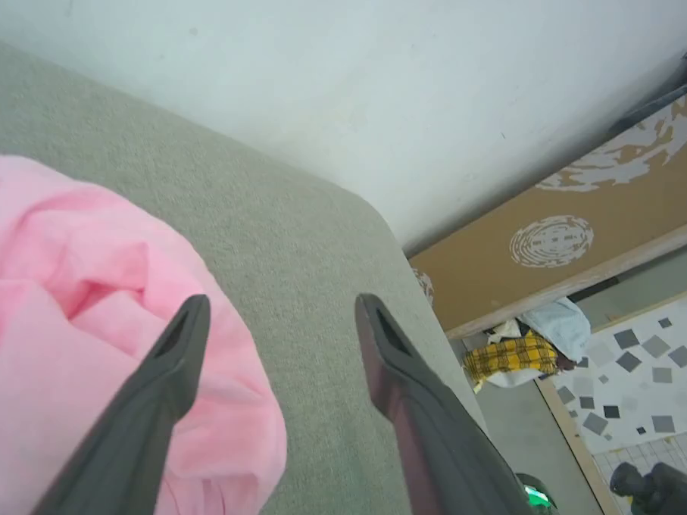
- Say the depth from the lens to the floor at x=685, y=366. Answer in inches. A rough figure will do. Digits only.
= 53
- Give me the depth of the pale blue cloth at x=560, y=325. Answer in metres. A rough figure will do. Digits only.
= 1.32
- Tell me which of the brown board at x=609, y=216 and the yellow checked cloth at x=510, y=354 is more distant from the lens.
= yellow checked cloth
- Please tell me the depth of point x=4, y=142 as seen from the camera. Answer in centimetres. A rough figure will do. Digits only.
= 21
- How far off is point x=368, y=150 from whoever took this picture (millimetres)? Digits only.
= 741
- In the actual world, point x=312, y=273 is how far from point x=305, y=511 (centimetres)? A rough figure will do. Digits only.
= 21
